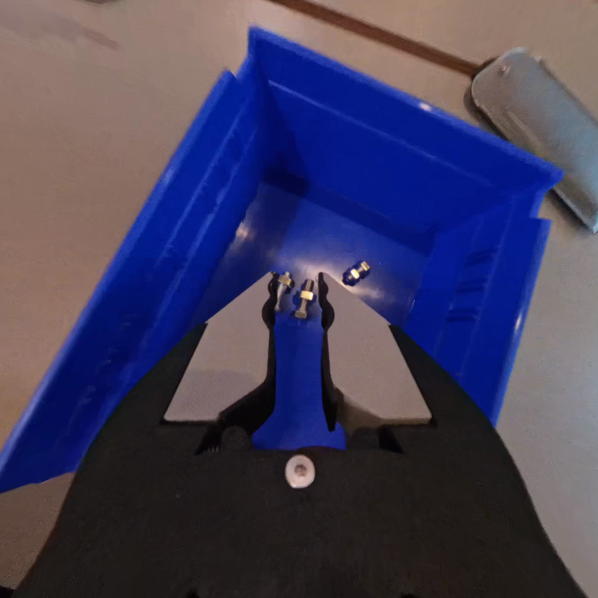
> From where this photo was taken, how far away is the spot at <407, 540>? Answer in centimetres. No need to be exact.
4
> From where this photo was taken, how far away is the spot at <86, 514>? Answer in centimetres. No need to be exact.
5
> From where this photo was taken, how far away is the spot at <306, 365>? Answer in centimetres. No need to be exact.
23
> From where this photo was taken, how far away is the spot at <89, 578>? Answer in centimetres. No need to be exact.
4
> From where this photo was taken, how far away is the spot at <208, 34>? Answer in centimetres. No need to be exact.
26
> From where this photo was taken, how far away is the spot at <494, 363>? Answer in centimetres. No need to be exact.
14
